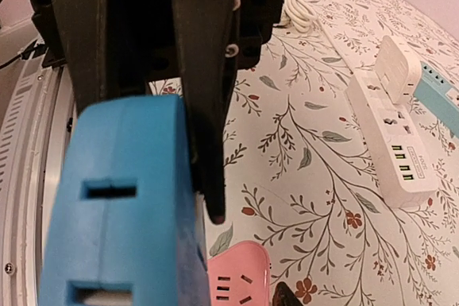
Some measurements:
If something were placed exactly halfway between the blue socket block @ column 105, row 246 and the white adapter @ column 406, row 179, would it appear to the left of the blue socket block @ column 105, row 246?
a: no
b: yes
a
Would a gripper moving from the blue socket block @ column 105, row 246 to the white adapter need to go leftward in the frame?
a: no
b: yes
a
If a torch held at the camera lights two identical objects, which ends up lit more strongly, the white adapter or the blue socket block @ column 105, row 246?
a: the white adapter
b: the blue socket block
b
